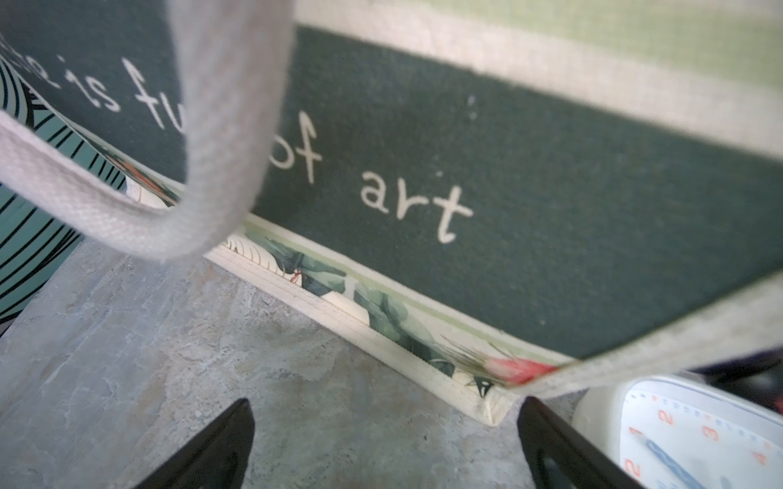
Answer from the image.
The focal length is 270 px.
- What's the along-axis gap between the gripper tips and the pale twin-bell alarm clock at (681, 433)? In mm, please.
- Looks like 11 millimeters.
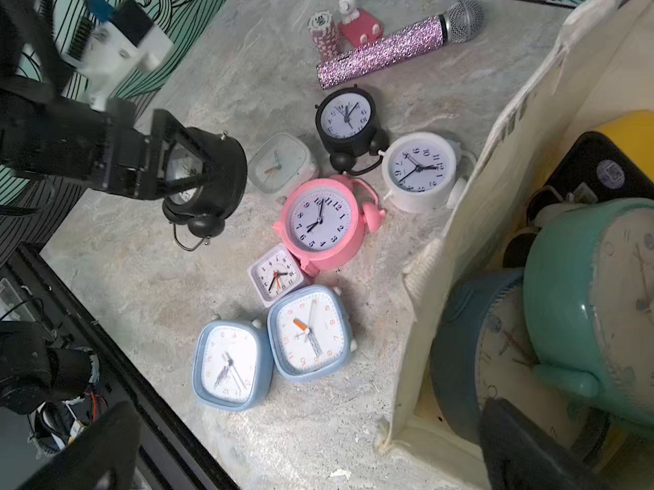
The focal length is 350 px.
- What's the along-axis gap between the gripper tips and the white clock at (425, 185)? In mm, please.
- Looks like 328 millimeters.
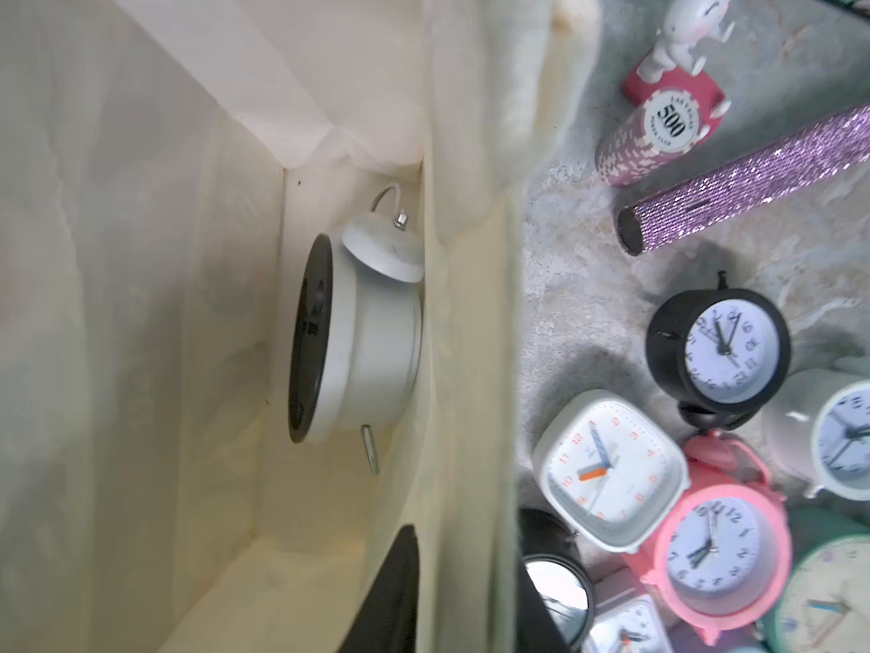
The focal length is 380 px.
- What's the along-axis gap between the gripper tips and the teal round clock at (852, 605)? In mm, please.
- Looks like 108 millimeters.
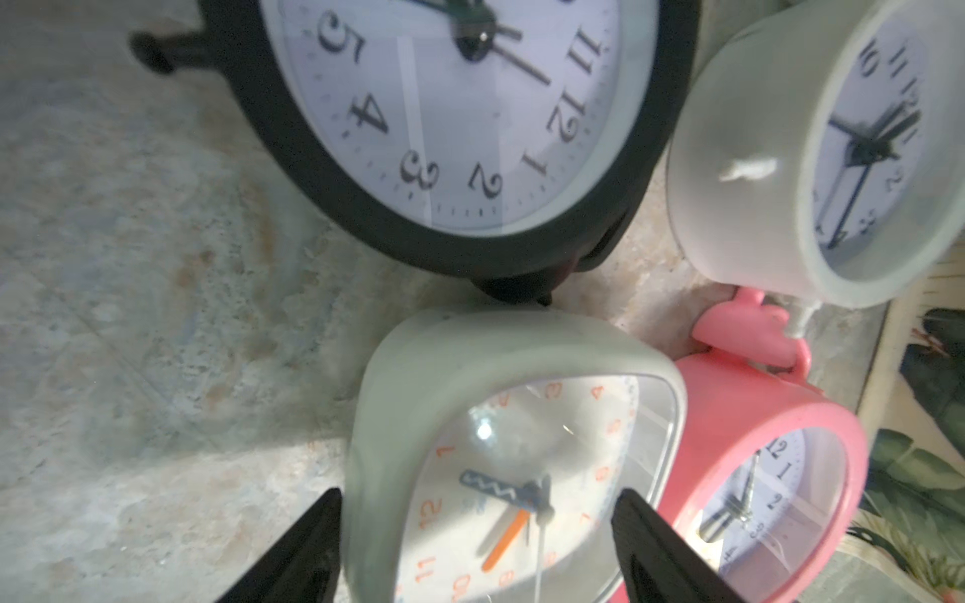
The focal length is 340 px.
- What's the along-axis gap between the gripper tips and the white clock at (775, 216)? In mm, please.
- Looks like 37 millimeters.
